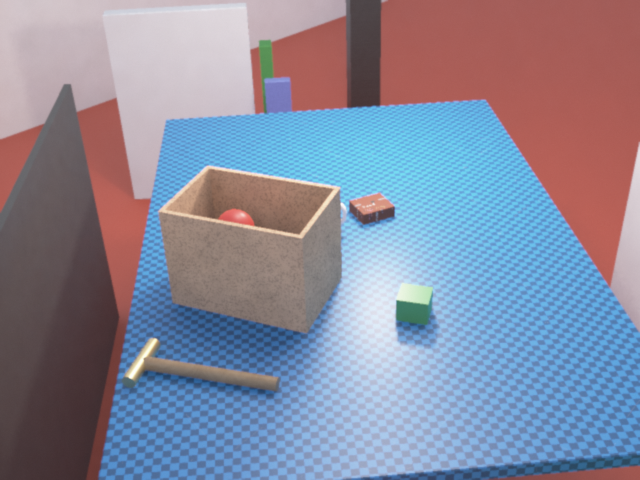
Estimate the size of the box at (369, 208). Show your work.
True size ~ 9.6 cm
Opposite edges: (352, 213), (391, 203)
Apparent size = sqrt((391 - 352)**2 + (213 - 203)**2) = 40 px
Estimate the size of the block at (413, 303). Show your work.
True size ~ 7.5 cm
Opposite edges: (411, 322), (416, 285)
Apparent size = sqrt((416 - 411)**2 + (322 - 285)**2) = 37 px
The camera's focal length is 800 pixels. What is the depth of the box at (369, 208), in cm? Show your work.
Distance = focal length * true size / apparent size = 800 * 9.6 / 40 = 192.0 cm
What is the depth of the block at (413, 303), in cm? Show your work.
Distance = focal length * true size / apparent size = 800 * 7.5 / 37 = 162.2 cm
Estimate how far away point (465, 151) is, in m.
2.208
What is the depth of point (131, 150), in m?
3.429
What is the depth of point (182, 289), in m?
1.633
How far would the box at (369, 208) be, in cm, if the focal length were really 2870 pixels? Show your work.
Distance = focal length * true size / apparent size = 2870 * 9.6 / 40 = 688.8 cm
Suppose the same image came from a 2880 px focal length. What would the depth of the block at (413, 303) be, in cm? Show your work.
Distance = focal length * true size / apparent size = 2880 * 7.5 / 37 = 583.8 cm
